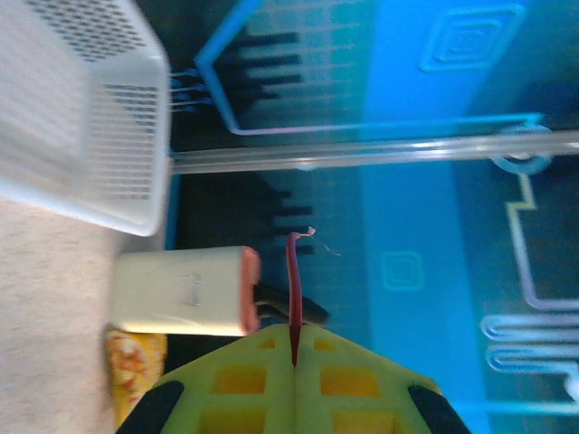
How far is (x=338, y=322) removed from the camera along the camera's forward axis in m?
0.686

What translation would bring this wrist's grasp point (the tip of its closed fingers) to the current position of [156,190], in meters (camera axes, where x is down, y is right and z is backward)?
(-0.068, -0.173, -0.359)

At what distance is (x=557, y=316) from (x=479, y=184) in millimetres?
280

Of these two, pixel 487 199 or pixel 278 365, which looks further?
pixel 487 199

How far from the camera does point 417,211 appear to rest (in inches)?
28.66

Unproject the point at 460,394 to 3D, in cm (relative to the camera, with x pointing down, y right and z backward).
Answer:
(31.9, 30.6, -62.3)

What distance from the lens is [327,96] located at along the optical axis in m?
0.611

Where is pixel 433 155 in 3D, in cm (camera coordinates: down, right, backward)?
(-12.8, 30.5, -74.2)

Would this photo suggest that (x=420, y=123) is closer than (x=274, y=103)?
No

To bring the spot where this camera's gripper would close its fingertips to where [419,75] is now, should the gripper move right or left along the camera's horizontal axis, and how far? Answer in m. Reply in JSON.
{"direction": "right", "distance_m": 0.208}

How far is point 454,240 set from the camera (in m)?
0.701

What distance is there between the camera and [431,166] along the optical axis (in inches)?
29.54

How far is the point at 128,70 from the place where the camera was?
47.6cm

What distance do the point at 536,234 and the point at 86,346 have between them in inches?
31.35

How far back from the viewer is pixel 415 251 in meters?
0.705

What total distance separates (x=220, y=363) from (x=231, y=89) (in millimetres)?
583

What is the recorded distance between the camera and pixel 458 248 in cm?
69.6

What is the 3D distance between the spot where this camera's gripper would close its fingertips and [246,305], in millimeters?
438

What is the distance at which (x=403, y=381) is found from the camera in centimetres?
6.3

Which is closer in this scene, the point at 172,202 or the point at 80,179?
the point at 80,179

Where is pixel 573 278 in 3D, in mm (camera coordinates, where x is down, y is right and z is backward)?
(115, 531, -652)

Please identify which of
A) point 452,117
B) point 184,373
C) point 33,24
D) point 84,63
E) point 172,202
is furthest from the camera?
point 172,202

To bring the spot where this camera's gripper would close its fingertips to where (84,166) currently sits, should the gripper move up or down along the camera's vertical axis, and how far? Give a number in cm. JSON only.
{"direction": "up", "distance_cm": 9.6}

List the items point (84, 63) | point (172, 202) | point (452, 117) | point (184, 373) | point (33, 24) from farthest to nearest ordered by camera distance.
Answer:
point (172, 202) > point (452, 117) > point (84, 63) > point (33, 24) > point (184, 373)

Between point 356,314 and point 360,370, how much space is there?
0.648m

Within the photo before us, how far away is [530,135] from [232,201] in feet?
2.091

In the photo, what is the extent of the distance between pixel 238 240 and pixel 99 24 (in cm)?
46.0
